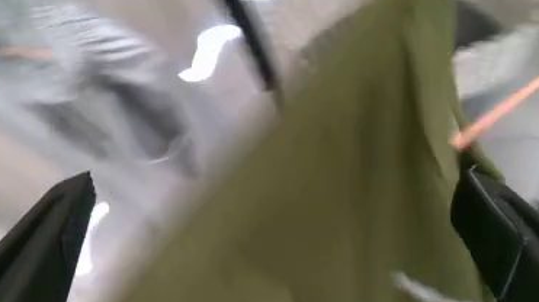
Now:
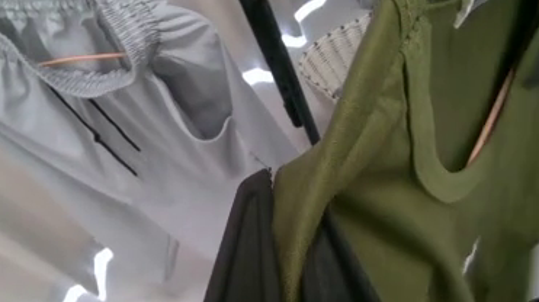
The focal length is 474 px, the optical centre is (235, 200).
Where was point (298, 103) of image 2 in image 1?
[269, 68]
